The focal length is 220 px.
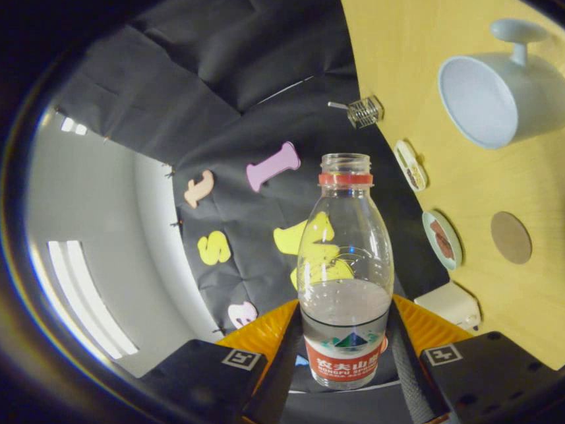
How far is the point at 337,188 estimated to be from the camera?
10.8 centimetres

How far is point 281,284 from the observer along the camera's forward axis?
0.970m

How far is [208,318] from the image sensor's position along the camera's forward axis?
1.310 metres

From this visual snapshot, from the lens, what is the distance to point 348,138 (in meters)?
0.820

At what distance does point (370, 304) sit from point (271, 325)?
0.057m

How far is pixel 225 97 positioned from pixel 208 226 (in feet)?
2.735

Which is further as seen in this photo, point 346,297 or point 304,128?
point 304,128

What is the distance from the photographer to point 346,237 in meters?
0.103

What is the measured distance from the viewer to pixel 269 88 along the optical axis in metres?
0.969

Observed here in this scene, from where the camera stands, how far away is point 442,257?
487mm

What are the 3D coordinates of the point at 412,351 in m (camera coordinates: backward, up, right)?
(-0.061, -0.070, 0.049)

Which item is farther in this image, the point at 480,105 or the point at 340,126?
the point at 340,126

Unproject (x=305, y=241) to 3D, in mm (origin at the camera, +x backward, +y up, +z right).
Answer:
(-118, -19, 12)

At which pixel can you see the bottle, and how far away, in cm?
[345,277], 10.1 cm

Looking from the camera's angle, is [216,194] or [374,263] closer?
[374,263]

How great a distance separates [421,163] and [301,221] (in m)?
0.565

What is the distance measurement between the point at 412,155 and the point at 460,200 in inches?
8.17

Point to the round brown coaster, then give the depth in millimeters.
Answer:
(511, 237), 175 millimeters

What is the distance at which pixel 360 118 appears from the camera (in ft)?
1.843

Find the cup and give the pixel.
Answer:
(504,101)
